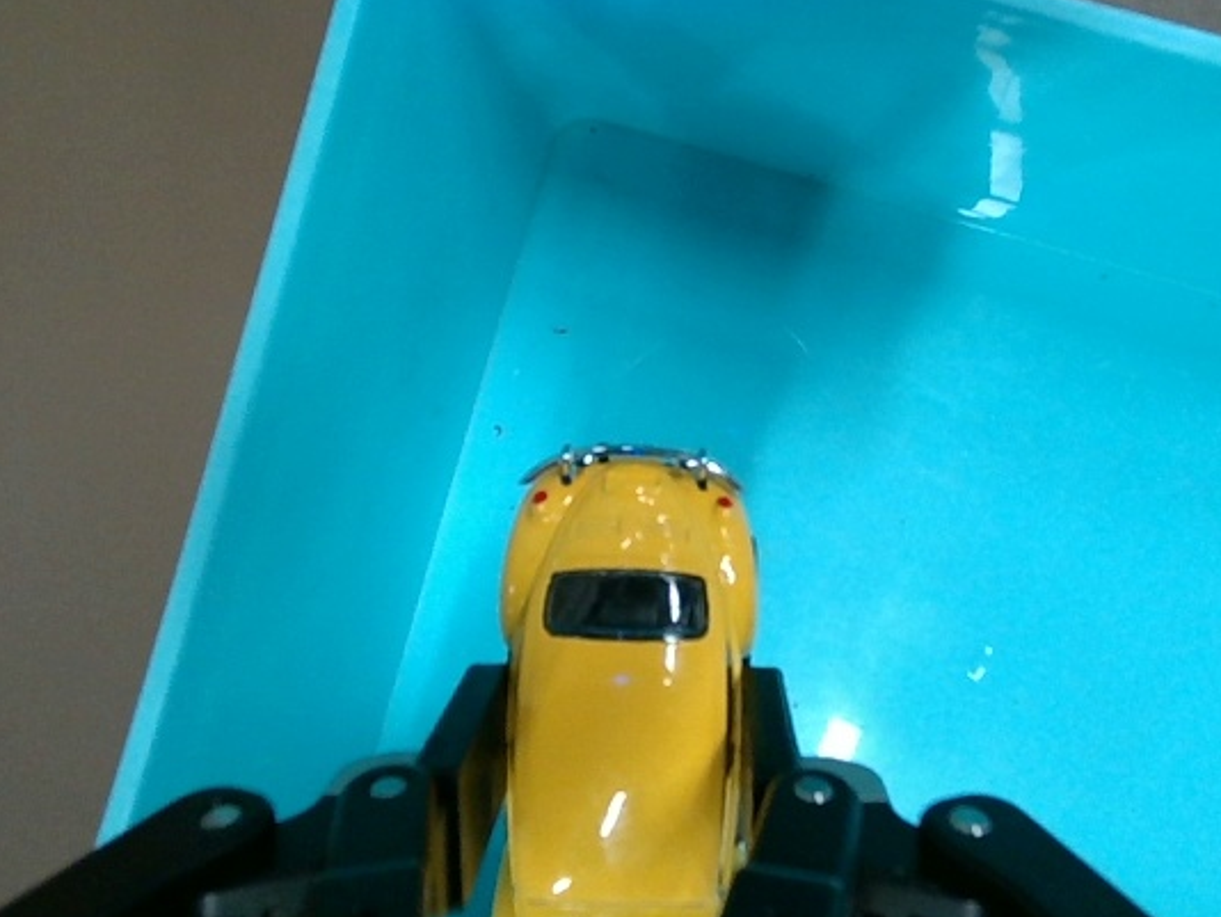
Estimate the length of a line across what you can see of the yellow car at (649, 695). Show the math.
Real span ≈ 3.7 cm
Edges: (510, 692), (739, 698)
Apparent span = √((739 - 510)² + (698 - 692)²) = 229 px
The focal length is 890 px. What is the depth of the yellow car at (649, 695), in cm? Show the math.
Distance = focal length · real span / apparent span = 890 · 3.7 / 229 = 14.4 cm
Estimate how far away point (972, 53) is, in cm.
16.4
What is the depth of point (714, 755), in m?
0.141
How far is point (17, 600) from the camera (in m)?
0.251
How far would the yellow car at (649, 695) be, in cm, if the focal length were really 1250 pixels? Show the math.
Distance = focal length · real span / apparent span = 1250 · 3.7 / 229 = 20.2 cm
